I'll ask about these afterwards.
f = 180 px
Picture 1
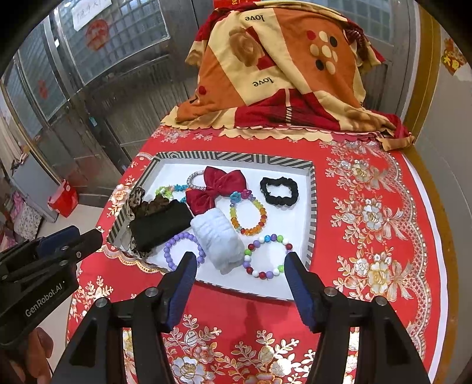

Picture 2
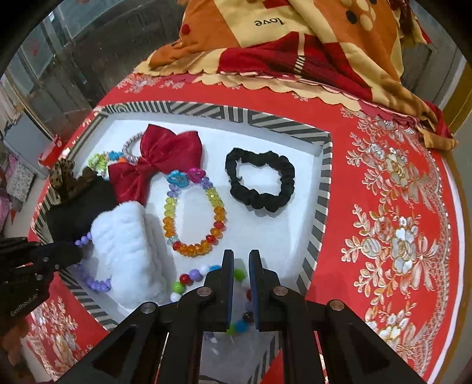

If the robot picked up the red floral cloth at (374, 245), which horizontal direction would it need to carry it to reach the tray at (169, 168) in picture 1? left
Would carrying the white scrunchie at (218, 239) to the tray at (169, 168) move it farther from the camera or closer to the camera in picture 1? farther
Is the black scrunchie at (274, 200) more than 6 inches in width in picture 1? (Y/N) N.
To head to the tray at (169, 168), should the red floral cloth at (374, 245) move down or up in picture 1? up
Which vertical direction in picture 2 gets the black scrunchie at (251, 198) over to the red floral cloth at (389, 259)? down
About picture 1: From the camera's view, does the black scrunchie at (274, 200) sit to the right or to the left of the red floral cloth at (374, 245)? left
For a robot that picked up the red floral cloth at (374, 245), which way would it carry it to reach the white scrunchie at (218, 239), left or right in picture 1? left
